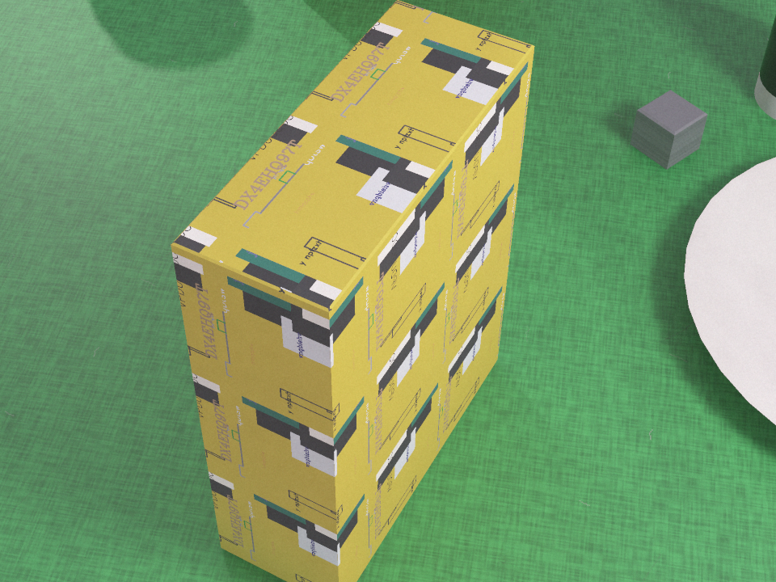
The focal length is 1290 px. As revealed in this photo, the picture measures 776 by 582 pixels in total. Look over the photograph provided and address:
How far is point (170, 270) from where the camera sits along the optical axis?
27.53 inches

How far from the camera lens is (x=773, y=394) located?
2.056 feet

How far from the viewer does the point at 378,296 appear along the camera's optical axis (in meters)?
0.455

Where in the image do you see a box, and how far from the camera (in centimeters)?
(354, 291), 43.1 centimeters

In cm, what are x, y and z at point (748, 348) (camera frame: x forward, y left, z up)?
(64.9, -18.2, -2.9)

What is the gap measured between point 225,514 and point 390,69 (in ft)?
0.672

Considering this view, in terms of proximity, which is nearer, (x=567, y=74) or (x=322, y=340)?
(x=322, y=340)

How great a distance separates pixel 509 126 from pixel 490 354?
6.07 inches

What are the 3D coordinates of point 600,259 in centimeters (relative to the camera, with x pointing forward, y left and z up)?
(70.8, -11.7, 1.7)

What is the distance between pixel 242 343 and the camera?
0.456 m

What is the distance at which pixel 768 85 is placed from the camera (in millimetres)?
781

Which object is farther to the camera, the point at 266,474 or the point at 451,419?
the point at 451,419

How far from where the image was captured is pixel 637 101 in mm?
799

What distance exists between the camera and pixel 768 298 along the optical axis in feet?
2.240

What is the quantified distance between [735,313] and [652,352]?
0.048m

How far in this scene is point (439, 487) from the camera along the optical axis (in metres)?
0.608

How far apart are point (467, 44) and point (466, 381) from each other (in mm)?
177

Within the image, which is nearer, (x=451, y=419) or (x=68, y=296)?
(x=451, y=419)
